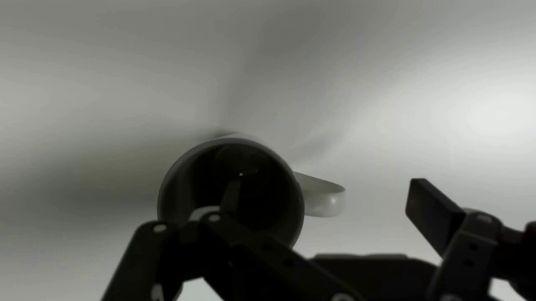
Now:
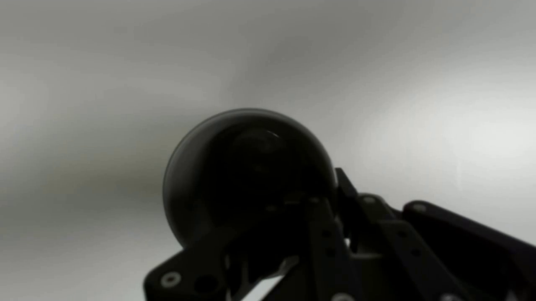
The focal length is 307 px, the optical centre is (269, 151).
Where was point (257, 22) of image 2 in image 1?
[252, 36]
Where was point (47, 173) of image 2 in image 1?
[81, 191]
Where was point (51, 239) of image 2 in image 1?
[91, 248]
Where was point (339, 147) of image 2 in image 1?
[338, 143]
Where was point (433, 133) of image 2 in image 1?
[425, 122]
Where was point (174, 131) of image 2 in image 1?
[188, 144]
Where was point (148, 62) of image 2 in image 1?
[158, 84]
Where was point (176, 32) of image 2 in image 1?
[180, 54]
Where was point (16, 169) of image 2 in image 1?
[53, 190]
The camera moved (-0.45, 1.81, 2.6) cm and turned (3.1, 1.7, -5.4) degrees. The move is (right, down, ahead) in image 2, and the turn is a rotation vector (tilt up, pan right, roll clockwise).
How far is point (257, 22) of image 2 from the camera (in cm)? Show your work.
In image 1: (252, 36)
Lens distortion: small
Corrected for the turn = (252, 36) rotated by (-3.1, -1.7, 5.4) degrees = (253, 53)
Shift in y = 53 − 22 = 31 px
Pixels from centre = 53 − 151 = -98 px
Depth = (focal length × move down − pixels from centre × move ahead) / shift = (307 × 1.81 − (-98) × 2.6) / 31 = (555.67 − (-254.8)) / 31 = 810.47 / 31 = 26.1 cm
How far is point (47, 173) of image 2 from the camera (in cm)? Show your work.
In image 1: (81, 191)
Lens distortion: small
Corrected for the turn = (81, 191) rotated by (-3.1, -1.7, 5.4) degrees = (63, 190)
Shift in y = 190 − 173 = 17 px
Pixels from centre = 190 − 151 = 39 px
Depth = (focal length × move down − pixels from centre × move ahead) / shift = (307 × 1.81 − 39 × 2.6) / 17 = (555.67 − 101.4) / 17 = 454.27 / 17 = 26.7 cm
